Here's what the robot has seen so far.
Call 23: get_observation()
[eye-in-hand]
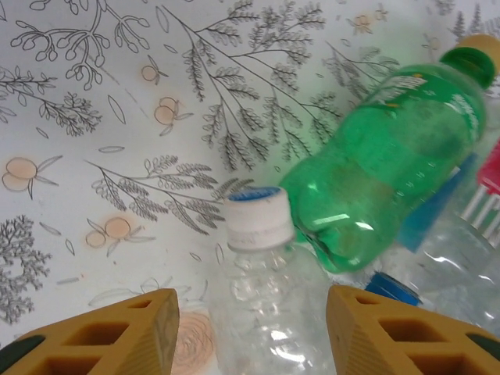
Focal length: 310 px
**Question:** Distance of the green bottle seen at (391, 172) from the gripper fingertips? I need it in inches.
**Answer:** approximately 3.6 inches

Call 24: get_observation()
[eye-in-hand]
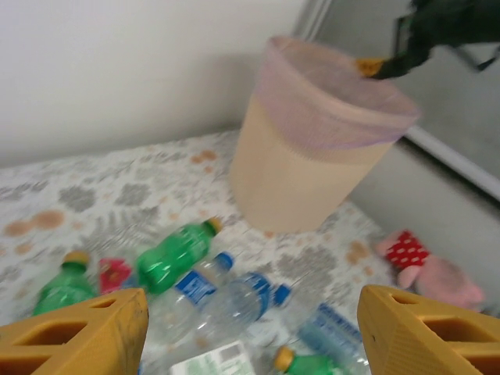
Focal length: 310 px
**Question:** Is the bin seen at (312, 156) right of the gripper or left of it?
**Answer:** right

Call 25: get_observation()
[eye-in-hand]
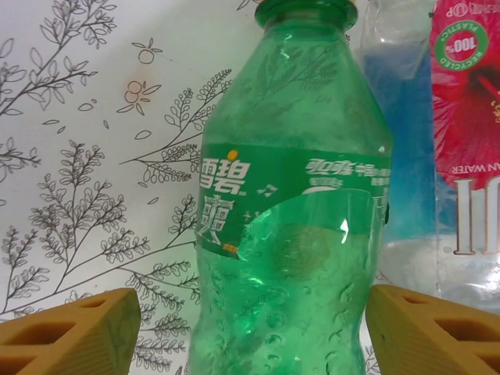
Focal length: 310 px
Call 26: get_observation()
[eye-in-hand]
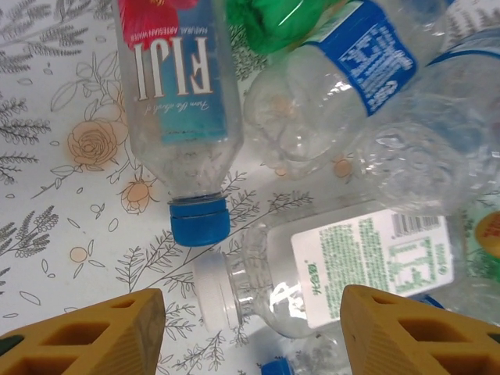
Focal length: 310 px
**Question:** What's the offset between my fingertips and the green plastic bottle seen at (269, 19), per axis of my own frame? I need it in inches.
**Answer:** right: 0.3 inches, up: 3.2 inches and forward: 4.3 inches

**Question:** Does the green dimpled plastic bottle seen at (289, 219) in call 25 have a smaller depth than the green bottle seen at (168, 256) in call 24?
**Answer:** yes

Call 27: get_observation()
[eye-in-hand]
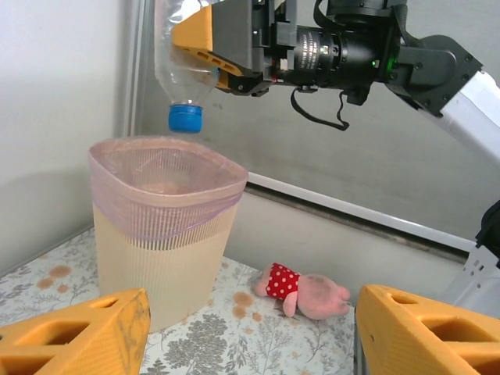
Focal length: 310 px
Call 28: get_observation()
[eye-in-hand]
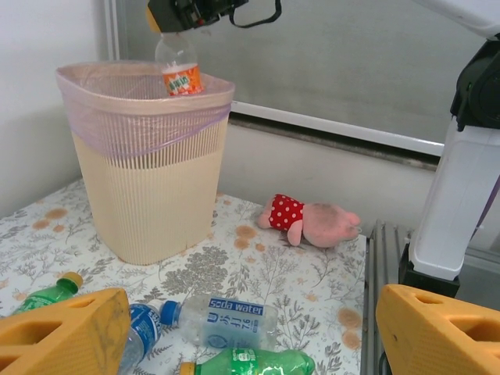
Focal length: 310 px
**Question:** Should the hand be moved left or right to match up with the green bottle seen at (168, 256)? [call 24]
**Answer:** left

